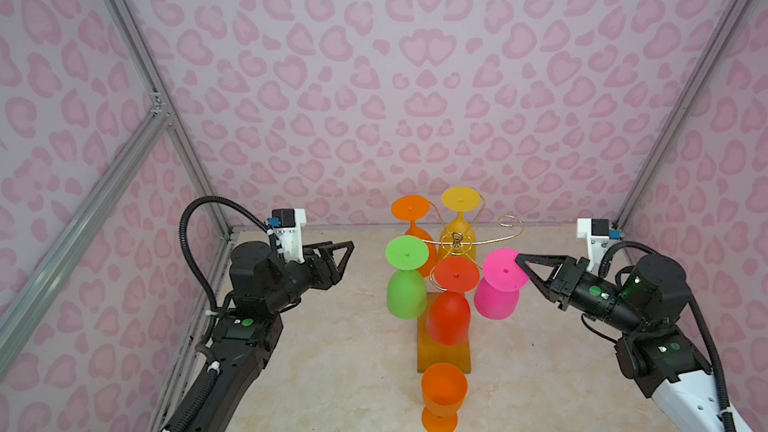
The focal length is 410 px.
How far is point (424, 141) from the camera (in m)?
1.06
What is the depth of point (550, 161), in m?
1.10
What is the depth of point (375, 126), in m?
1.02
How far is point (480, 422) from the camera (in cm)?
86.8
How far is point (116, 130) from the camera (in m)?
0.82
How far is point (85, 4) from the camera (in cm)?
73.2
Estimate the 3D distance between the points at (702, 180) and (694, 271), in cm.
21.0
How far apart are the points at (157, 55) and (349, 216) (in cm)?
59.4
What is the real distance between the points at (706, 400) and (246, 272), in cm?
59.2
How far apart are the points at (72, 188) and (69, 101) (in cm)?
14.8
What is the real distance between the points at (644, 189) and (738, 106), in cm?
31.5
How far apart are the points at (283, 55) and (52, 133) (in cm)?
45.0
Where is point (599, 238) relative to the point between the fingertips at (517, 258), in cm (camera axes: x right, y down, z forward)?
11.4, -3.0, -3.9
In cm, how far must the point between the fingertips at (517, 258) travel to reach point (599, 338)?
16.8
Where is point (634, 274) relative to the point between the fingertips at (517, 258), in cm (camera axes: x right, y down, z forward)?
11.3, 2.2, -13.6
